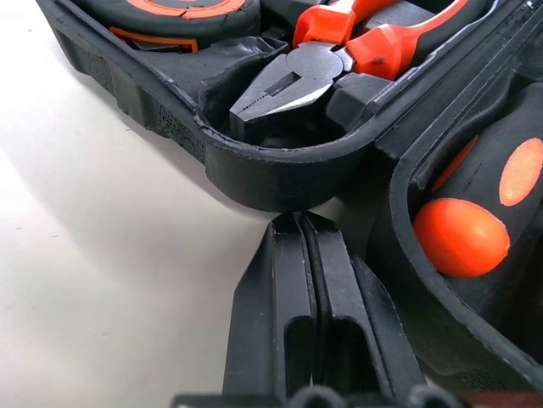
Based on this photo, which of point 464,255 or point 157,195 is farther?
point 157,195

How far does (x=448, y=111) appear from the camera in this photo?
0.088 metres

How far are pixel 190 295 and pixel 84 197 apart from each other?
0.147ft

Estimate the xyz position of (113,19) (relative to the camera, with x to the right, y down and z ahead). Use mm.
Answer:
(-49, -57, 103)

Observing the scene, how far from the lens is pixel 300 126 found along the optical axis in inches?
3.63

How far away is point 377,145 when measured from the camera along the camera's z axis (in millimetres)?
79

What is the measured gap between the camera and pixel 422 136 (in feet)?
0.267

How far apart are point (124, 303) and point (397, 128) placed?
0.081 meters

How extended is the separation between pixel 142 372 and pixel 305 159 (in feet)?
0.201

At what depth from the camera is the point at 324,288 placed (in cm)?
6.3

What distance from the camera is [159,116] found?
0.288 feet

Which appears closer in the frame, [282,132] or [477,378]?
[477,378]

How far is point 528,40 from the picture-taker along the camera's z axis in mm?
120

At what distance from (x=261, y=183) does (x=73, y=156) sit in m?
0.069

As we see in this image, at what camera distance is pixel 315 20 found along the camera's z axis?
0.336ft

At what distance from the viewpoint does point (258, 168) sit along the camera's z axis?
0.074 m

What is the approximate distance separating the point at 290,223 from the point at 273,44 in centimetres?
6.7

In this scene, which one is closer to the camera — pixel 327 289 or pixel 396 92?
pixel 327 289

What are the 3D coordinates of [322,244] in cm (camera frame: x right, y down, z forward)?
(1.1, 0.9, 7.3)

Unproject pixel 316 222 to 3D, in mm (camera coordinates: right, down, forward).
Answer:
(11, 4, 80)

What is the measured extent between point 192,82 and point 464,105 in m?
0.074
